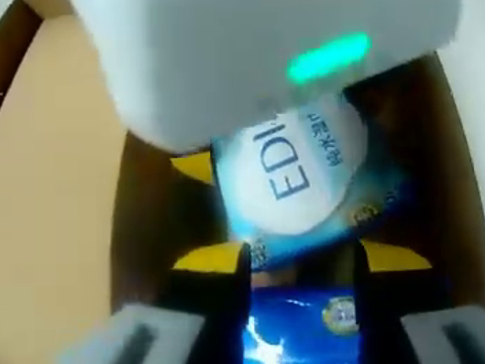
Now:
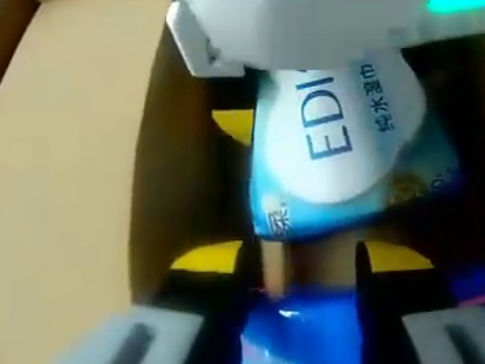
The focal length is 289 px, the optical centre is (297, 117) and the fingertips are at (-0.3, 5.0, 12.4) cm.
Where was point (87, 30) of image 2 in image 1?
[82, 54]
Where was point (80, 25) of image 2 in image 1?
[76, 47]
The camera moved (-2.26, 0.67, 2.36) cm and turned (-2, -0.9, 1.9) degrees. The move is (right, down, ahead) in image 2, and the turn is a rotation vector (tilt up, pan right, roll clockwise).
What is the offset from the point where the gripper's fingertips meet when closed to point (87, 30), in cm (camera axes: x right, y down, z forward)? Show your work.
In image 1: (82, 54)
Lens distortion: too large to triangulate
Depth by eye ≈ 13.1 cm
Right of the camera ≈ -12.3 cm
Down from the camera ≈ -5.1 cm
From the fingertips = (right, down, depth) - fingertips = (-12.3, -5.1, 13.1) - (-0.3, 5.0, 12.4) = (-12.0, -10.1, 0.7) cm
Between the fingers? no
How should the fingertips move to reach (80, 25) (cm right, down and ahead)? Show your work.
In image 1: (76, 47)
Lens distortion: too large to triangulate
Depth by eye ≈ 13.4 cm
Right of the camera ≈ -13.4 cm
Down from the camera ≈ -5.7 cm
From the fingertips = (right, down, depth) - fingertips = (-13.4, -5.7, 13.4) - (-0.3, 5.0, 12.4) = (-13.1, -10.7, 1.0) cm
Between the fingers? no
